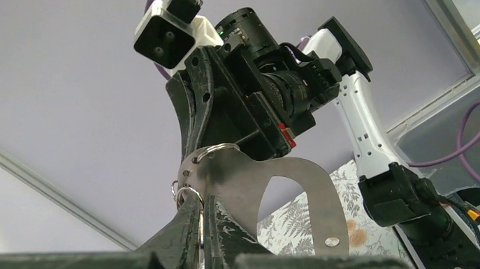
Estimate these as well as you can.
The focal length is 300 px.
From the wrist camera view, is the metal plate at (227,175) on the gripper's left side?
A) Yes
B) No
B
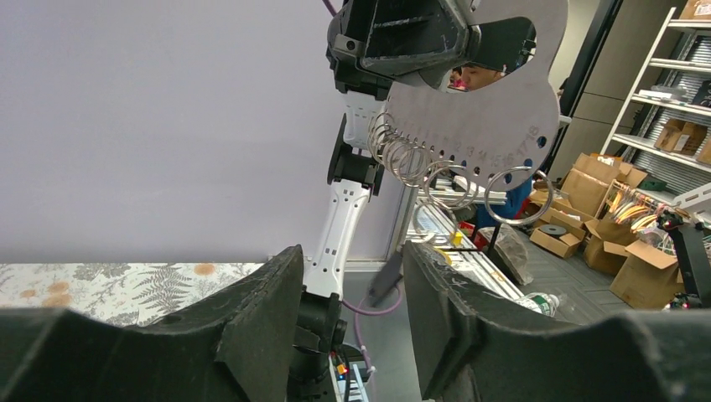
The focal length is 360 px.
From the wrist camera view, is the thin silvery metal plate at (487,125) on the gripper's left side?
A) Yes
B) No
B
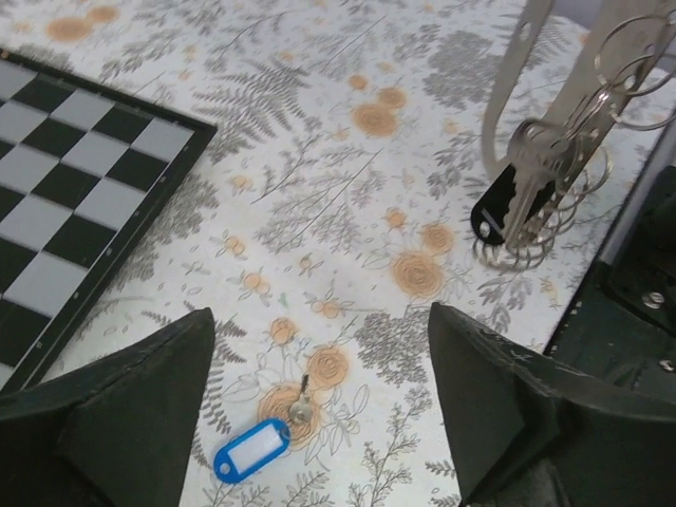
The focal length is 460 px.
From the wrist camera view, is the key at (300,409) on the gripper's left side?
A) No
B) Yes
B
